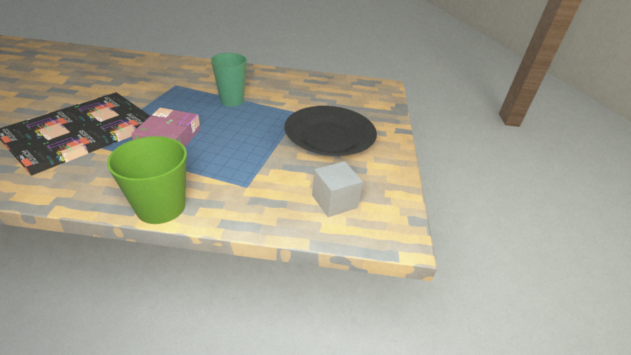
**Could you check which is nearer to the camera, the cup near column 148, row 163 or the book near column 71, row 132?**
cup

**Could you check which is nearer to the camera, the spot at column 144, row 170 or the box near column 170, row 125?**
spot at column 144, row 170

**Could you check which is nearer to the camera, the spot at column 146, row 179 or the plate near column 330, row 130?**
spot at column 146, row 179

**Could you check which is nearer to the camera, the spot at column 290, row 317 or the spot at column 145, row 142?**
spot at column 145, row 142

**Could you check which is nearer to the camera, the spot at column 422, row 101 or the spot at column 121, row 184?**
spot at column 121, row 184

**Could you work out the distance between the cup near column 148, row 163 and the box near column 170, row 125 (mm)?**
127

**Work out how far the spot at column 170, row 79 is from the camera's viewpoint. [mm]**
804

**What is the distance between the spot at column 144, row 170 and the book near column 71, row 132, measured point to point (mm)?**
205

